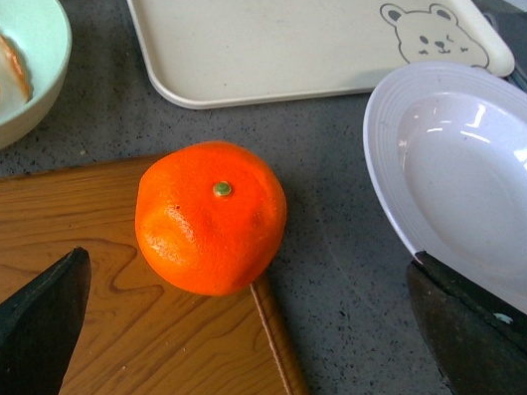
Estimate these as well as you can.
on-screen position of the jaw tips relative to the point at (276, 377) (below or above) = Above
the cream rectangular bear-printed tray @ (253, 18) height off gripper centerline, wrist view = 1.9 cm up
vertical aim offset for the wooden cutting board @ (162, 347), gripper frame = 9.6 cm down
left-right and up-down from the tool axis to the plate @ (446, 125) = 17.9 cm to the right, 5.1 cm down
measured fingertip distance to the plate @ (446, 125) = 28.4 cm
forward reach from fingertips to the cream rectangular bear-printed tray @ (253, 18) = 28.2 cm
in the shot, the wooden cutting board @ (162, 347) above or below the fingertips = Below
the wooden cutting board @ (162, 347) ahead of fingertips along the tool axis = 4.7 cm
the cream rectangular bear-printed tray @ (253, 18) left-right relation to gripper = Right
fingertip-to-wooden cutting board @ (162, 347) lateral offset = 3.2 cm to the left
